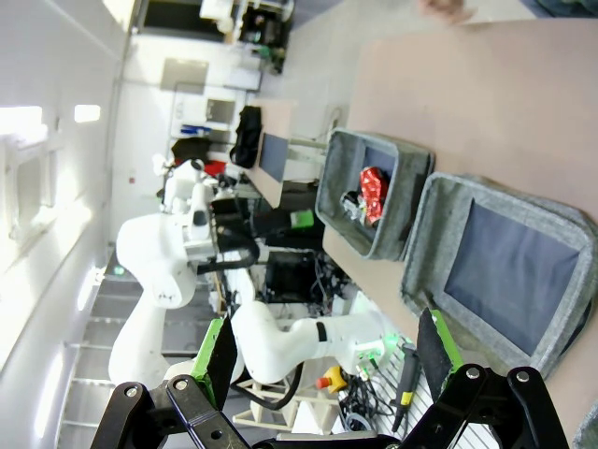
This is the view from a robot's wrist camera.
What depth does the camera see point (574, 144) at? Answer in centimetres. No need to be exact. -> ~32 cm
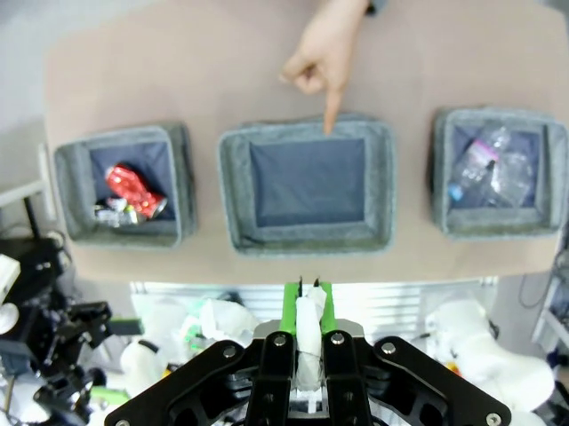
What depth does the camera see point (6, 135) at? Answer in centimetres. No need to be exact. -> ~157 cm
